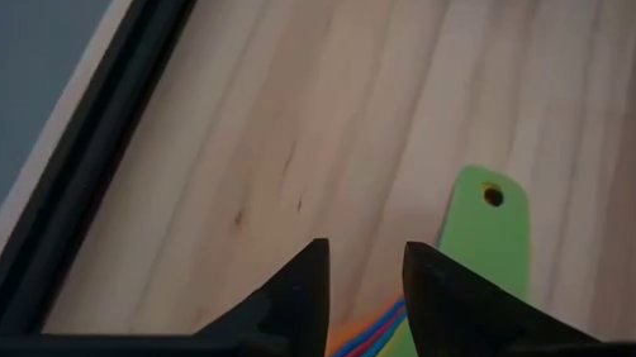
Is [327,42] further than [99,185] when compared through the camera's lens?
Yes

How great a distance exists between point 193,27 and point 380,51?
101 mm

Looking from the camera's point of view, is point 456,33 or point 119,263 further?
point 456,33

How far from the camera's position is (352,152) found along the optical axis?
21.1cm

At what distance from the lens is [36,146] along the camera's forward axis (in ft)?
0.650

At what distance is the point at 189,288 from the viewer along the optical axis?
0.191m

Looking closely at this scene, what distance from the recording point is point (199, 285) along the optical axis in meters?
0.191

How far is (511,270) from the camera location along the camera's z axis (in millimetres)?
138

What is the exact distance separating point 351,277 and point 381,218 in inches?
1.30

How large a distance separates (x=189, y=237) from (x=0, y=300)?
0.252 ft

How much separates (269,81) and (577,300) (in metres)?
0.194

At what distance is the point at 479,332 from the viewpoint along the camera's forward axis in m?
0.062

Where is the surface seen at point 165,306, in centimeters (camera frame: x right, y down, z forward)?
(-6.9, 5.9, 18.8)

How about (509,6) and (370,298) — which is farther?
(509,6)

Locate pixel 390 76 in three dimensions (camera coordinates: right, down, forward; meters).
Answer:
(0.040, -0.055, 0.222)

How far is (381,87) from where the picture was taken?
220 mm

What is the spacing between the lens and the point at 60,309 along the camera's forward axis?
18.5 cm

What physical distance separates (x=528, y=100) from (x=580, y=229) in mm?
75

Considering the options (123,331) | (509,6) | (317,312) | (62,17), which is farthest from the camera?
(509,6)

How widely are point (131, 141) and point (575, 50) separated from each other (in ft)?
0.823

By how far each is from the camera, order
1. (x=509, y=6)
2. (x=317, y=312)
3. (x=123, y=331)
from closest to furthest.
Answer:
1. (x=317, y=312)
2. (x=123, y=331)
3. (x=509, y=6)

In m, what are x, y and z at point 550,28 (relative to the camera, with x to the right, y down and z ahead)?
(0.137, -0.089, 0.237)

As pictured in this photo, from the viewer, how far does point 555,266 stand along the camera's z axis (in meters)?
0.204
